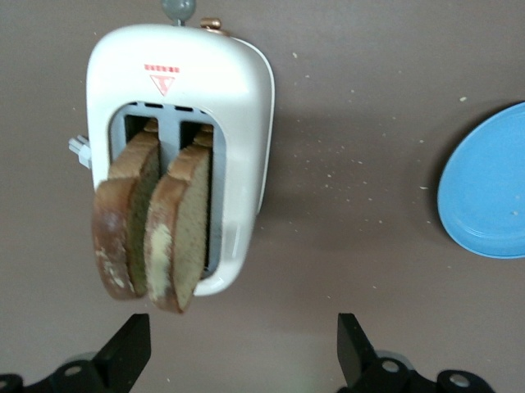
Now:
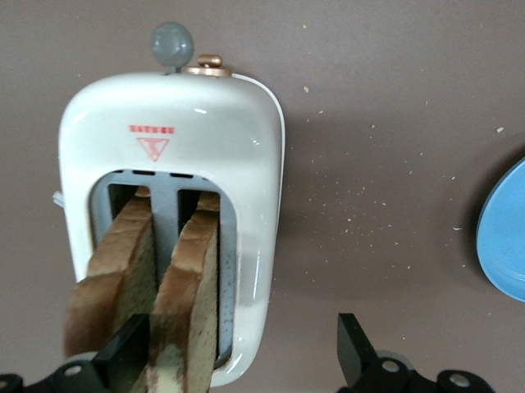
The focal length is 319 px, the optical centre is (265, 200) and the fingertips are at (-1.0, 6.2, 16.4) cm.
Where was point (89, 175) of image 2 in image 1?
[110, 105]
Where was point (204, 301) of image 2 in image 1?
[192, 206]
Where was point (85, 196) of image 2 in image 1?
[106, 123]
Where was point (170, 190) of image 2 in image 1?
[174, 121]
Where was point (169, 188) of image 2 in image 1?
[173, 120]
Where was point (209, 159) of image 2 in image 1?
[206, 95]
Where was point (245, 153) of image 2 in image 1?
[236, 93]
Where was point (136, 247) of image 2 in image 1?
[145, 163]
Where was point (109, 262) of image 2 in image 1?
[125, 169]
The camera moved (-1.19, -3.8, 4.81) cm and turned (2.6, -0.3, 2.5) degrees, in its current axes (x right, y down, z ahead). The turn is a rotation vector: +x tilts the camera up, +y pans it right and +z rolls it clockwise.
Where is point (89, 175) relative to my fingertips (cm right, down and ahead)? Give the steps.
In image 1: (110, 105)
Lens distortion: small
Without the rotation = (110, 105) rotated by (-2.6, 0.3, -2.5) degrees = (110, 127)
Parallax in y = 127 − 175 = -48 px
Pixels from centre = 127 − 200 = -73 px
Depth = (focal length × move down − pixels from centre × move ahead) ÷ parallax = (319 × (-3.8) − (-73) × 4.81) ÷ (-48) = (-1212.2 − (-351.13)) ÷ (-48) = -861.07 ÷ (-48) = 17.9 cm
Right of the camera = (x − centre x) × depth ÷ focal length = (89 − 265) × 17.9 ÷ 319 = -9.9 cm
Down from the camera = (y − centre y) × depth ÷ focal length = (175 − 200) × 17.9 ÷ 319 = -1.4 cm
From the fingertips = (right, down, depth) − fingertips = (-9.9, -1.4, 17.9) − (-1.0, 6.2, 16.4) = (-8.9, -7.6, 1.5) cm
Between the fingers? no
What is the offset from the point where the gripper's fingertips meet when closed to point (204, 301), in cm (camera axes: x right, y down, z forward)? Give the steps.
In image 1: (192, 206)
Lens distortion: small
Without the rotation = (192, 206) rotated by (-2.6, 0.3, -2.5) degrees = (194, 224)
Parallax in y = 224 − 301 = -77 px
Pixels from centre = 224 − 200 = 24 px
Depth = (focal length × move down − pixels from centre × move ahead) ÷ parallax = (319 × (-3.8) − 24 × 4.81) ÷ (-77) = (-1212.2 − 115.44) ÷ (-77) = -1327.64 ÷ (-77) = 17.2 cm
Right of the camera = (x − centre x) × depth ÷ focal length = (204 − 265) × 17.2 ÷ 319 = -3.3 cm
Down from the camera = (y − centre y) × depth ÷ focal length = (301 − 200) × 17.2 ÷ 319 = 5.4 cm
From the fingertips = (right, down, depth) − fingertips = (-3.3, 5.4, 17.2) − (-1.0, 6.2, 16.4) = (-2.3, -0.8, 0.8) cm
Between the fingers? maybe
